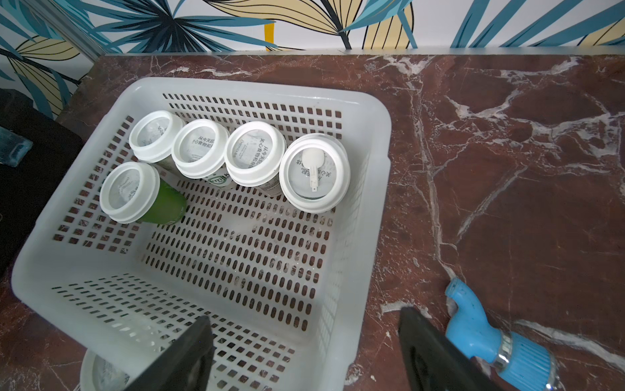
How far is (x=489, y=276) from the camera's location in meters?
0.24

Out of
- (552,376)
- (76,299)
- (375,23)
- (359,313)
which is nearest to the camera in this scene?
(359,313)

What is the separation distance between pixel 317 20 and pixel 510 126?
32.4 centimetres

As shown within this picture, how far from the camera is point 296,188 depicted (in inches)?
8.93

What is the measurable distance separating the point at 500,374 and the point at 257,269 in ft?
0.81

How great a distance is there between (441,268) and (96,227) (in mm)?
418

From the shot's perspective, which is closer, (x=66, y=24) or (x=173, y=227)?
(x=173, y=227)

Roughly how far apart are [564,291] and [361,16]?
0.41 meters

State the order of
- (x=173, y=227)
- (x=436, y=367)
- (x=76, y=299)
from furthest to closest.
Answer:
(x=173, y=227)
(x=76, y=299)
(x=436, y=367)

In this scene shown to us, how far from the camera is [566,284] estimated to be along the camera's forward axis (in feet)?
0.74

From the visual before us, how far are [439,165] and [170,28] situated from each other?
572 millimetres

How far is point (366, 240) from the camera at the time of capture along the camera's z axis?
169 millimetres

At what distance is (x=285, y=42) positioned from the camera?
1.401 feet

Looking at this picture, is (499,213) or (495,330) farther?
(499,213)

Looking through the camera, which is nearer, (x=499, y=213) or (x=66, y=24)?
(x=499, y=213)

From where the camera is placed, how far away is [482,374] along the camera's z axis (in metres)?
0.06

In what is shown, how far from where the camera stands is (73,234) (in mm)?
258

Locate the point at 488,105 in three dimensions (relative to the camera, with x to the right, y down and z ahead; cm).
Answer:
(23.2, -11.1, 30.1)

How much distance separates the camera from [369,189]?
183 millimetres

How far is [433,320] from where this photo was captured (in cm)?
23.4

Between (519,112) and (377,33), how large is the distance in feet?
0.77

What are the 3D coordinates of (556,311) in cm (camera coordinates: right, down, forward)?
(22.8, 10.1, 22.0)

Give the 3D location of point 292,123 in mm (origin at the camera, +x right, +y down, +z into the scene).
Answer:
(-24, -79, 262)
